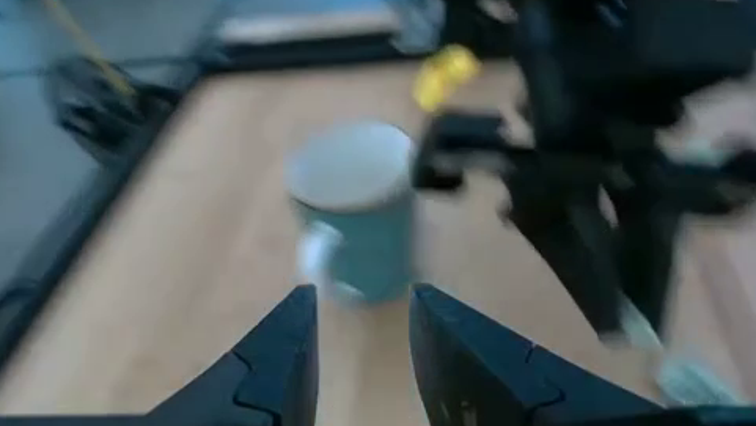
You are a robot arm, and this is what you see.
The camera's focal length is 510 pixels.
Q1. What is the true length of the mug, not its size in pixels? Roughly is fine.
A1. 5 inches

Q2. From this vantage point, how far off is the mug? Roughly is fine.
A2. 14 inches

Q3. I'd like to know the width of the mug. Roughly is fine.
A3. 3 inches

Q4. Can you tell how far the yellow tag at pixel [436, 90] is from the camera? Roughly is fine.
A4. 23 inches

